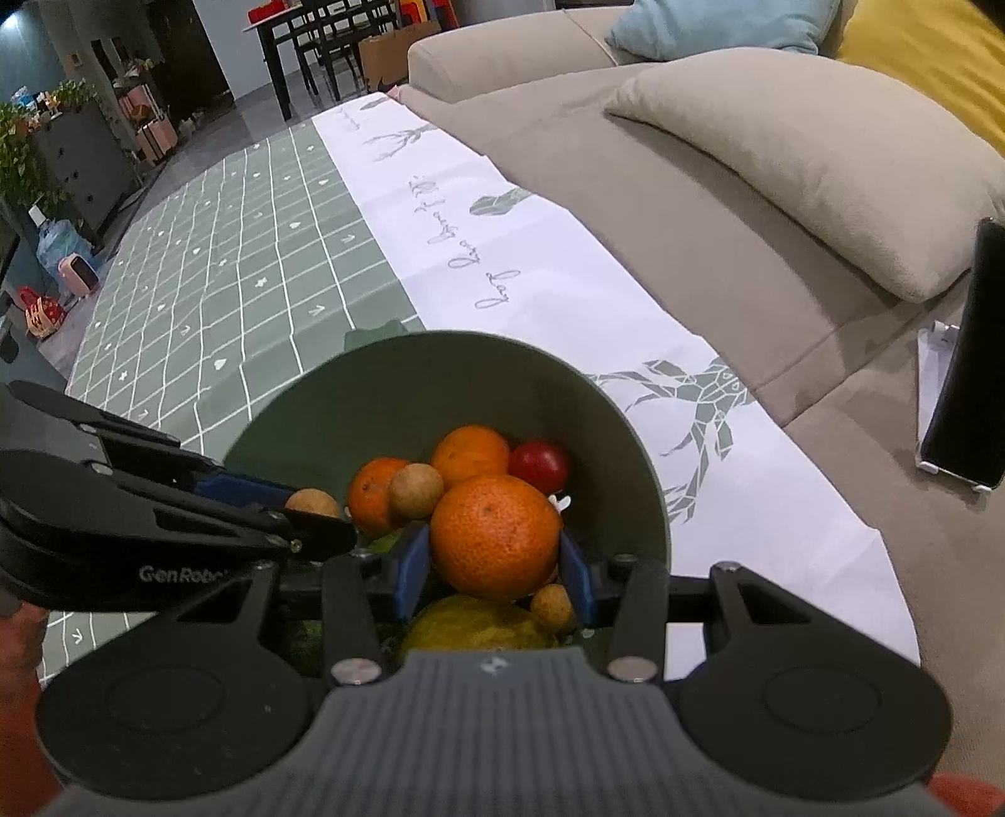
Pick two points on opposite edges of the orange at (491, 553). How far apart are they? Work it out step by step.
Physical span ≈ 3.8 cm
Edges: (486, 599), (502, 474)
Span in the image = √((502 − 486)² + (599 − 474)²) = 126 px
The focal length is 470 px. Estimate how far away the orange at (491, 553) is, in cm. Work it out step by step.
Distance = focal length × physical span ÷ span in the image = 470 × 3.8 ÷ 126 = 14.2 cm
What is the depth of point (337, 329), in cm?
34.6
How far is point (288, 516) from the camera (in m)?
0.148
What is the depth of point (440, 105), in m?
0.656
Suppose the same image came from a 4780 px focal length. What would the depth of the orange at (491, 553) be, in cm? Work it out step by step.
Distance = focal length × physical span ÷ span in the image = 4780 × 3.8 ÷ 126 = 144.2 cm
